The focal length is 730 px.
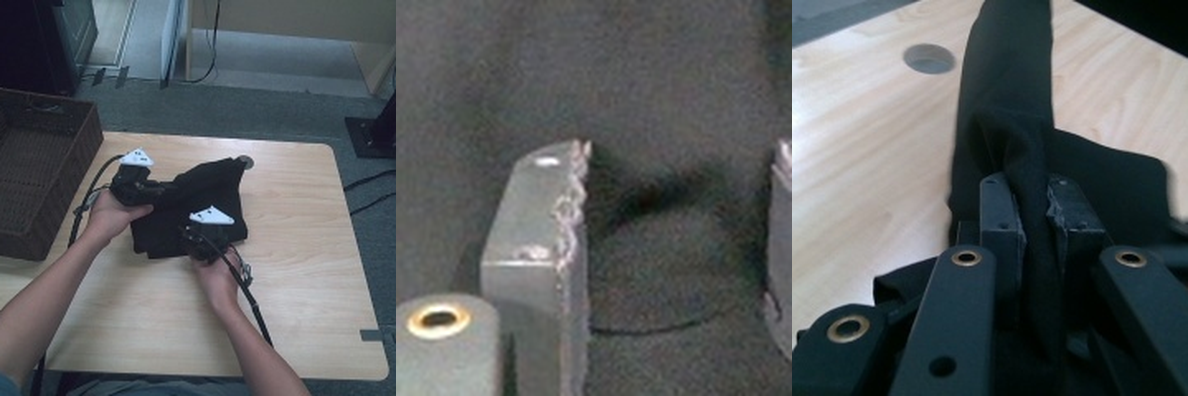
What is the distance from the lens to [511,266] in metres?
0.076

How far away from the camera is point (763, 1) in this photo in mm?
158

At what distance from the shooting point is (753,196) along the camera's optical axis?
12.8 cm

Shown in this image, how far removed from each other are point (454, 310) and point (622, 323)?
0.151 ft

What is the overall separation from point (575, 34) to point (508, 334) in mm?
94

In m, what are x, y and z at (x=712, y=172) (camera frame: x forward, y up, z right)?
(0.130, 0.005, 0.021)

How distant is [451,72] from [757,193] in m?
0.068

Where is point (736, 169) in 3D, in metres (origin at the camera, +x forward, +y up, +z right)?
(0.129, 0.005, 0.025)

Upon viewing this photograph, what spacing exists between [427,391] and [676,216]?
77 millimetres

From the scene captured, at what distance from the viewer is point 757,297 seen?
0.116 metres

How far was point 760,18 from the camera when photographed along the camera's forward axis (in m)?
0.155

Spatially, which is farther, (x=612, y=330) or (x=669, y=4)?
(x=669, y=4)

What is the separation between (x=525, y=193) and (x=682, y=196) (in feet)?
0.154

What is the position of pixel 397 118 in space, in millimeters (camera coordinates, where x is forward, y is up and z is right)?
(146, 16, -39)

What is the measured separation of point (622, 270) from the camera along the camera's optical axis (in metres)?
0.125

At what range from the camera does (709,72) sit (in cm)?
14.5

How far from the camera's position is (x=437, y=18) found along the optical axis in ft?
0.515

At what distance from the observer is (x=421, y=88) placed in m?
0.149
